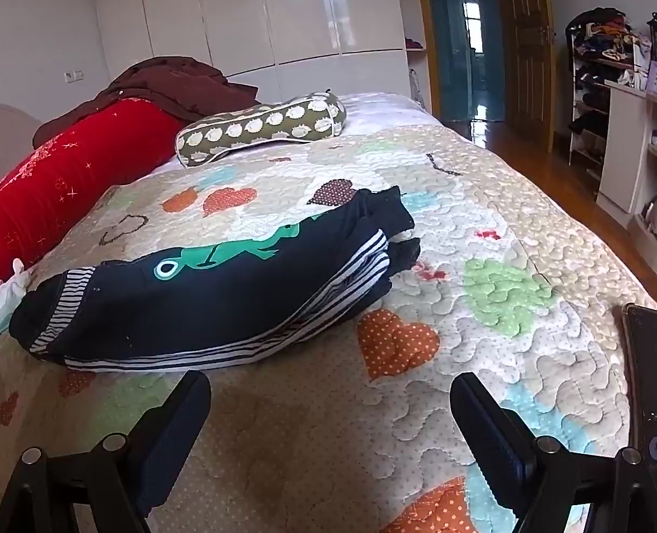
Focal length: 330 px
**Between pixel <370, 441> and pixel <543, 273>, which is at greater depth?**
Pixel <543, 273> sits farther back.

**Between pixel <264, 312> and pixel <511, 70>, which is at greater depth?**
Pixel <511, 70> sits farther back.

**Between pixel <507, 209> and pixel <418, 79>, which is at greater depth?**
Pixel <418, 79> sits farther back.

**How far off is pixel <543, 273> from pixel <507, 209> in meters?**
It's about 0.105 meters.

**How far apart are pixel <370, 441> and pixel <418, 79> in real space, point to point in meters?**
Looks like 2.815 meters.

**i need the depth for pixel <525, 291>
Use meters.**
Estimated at 0.229 meters.

